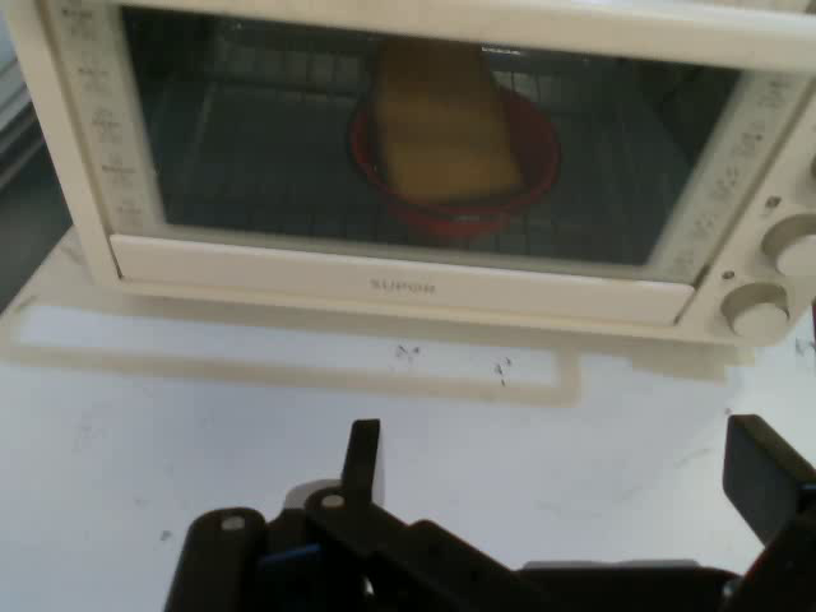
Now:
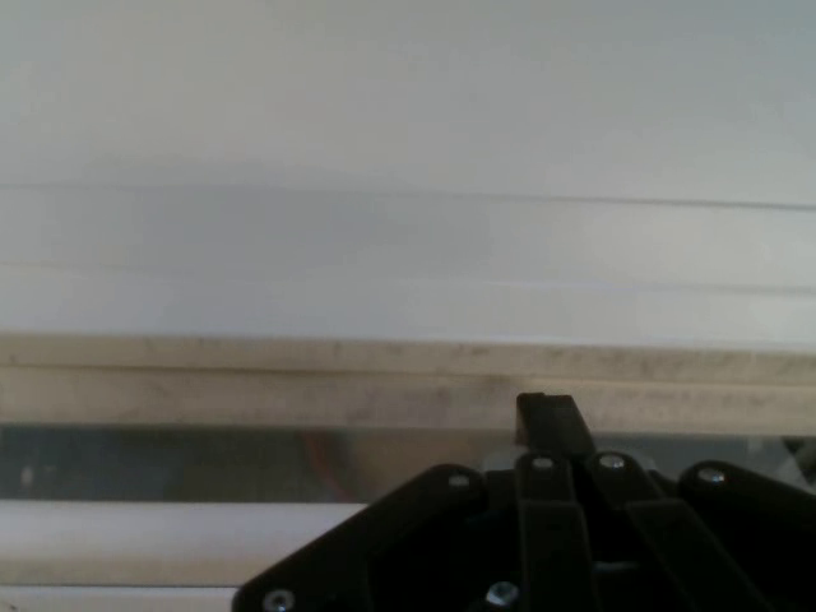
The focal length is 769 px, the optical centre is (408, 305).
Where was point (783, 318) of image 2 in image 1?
out of view
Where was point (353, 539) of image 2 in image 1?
on the gripper
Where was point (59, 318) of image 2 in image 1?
out of view
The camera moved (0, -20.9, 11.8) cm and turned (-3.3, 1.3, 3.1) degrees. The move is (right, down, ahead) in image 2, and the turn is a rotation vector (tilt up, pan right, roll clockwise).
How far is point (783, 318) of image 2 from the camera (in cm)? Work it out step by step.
In image 1: out of view, so can't triangulate
Depth by eye ≈ 23.1 cm
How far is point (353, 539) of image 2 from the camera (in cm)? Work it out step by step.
In image 1: it moves with the camera, so can't triangulate
Depth by eye ≈ 11.6 cm
